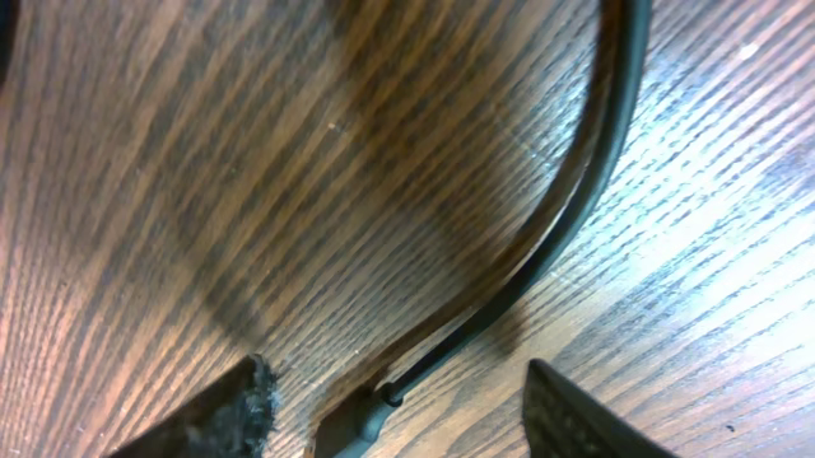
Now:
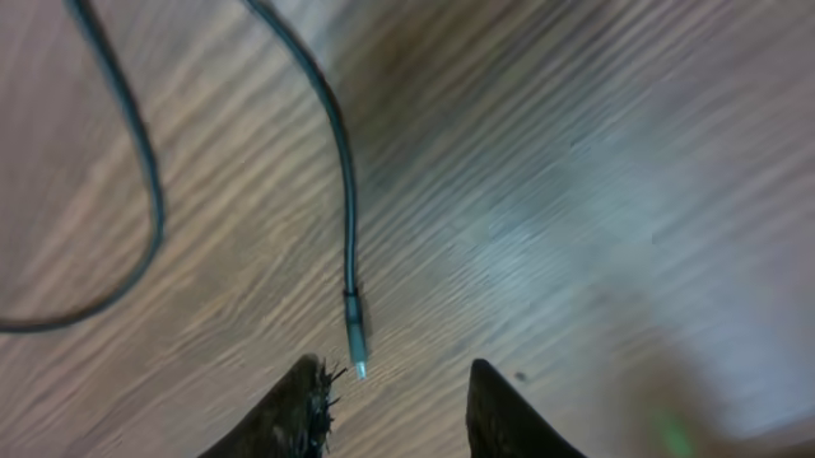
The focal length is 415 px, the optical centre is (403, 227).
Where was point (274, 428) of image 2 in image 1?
on the gripper
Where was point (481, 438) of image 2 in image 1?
on the gripper
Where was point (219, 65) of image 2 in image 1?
out of view
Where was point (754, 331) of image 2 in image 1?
out of view
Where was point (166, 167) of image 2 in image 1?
out of view
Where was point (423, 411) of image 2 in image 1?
out of view
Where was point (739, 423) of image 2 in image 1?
out of view
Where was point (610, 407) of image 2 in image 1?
out of view
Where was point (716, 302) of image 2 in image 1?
out of view
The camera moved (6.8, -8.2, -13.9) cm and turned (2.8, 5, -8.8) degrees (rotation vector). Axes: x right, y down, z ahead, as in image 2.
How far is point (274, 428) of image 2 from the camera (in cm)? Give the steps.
In image 1: it moves with the camera, so can't triangulate
Estimated depth: about 6.3 cm
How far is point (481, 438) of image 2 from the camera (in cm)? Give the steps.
In image 1: it moves with the camera, so can't triangulate
Estimated depth: about 8.0 cm
